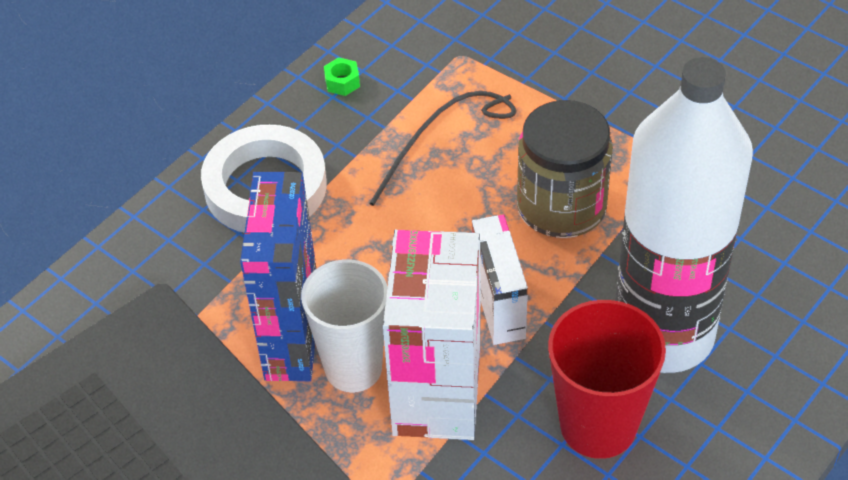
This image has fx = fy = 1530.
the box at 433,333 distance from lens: 3.7 feet
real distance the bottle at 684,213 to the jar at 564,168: 0.6 feet
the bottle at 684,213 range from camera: 3.7 feet
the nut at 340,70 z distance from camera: 5.0 feet
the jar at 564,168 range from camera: 4.3 feet
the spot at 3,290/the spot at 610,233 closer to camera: the spot at 610,233
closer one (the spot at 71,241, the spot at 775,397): the spot at 775,397
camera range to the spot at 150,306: 4.4 feet
